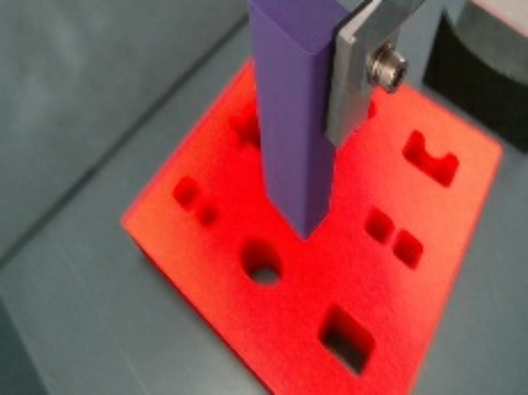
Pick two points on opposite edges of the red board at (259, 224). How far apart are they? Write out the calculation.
Physical size ≈ 24.3 cm
Edges: (151, 181), (446, 299)
Size in the image = √((446 - 151)² + (299 - 181)²) = 318 px
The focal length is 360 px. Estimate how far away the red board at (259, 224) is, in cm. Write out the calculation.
Distance = focal length × physical size / size in the image = 360 × 24.3 / 318 = 27.5 cm
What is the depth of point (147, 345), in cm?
29.8
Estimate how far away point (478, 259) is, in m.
0.316
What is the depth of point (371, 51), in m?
0.115
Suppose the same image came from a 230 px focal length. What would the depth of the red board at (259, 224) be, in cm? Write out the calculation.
Distance = focal length × physical size / size in the image = 230 × 24.3 / 318 = 17.6 cm
